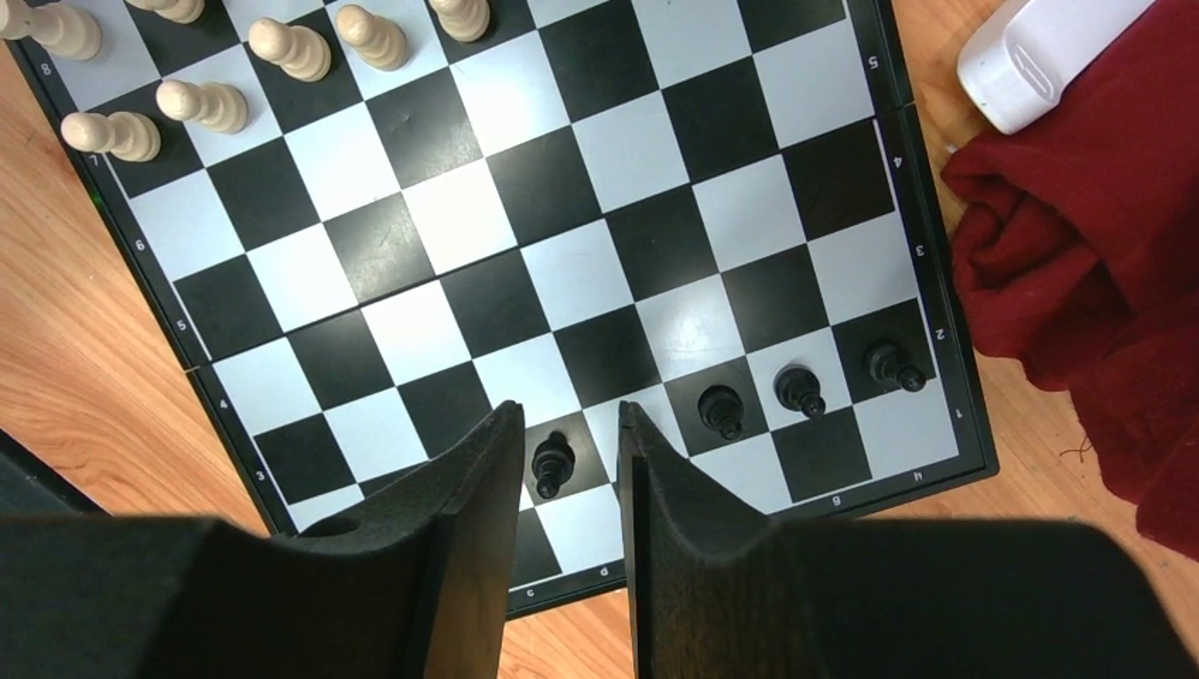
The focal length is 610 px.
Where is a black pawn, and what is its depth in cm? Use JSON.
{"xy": [552, 466], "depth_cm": 22.4}
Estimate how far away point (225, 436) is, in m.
0.24
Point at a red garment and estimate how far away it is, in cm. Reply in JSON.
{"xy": [1076, 239], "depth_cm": 18.0}
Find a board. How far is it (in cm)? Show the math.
Location: (571, 219)
Endpoints: (168, 338), (927, 162)
Size in pixels = √((927 − 168)² + (338 − 162)²) = 779 px
True size ≈ 27.9 cm
Distance from the camera = focal length × true size / size in pixels = 610 × 27.9 / 779 = 21.8 cm
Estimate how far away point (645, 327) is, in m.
0.22
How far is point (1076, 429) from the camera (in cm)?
23.9
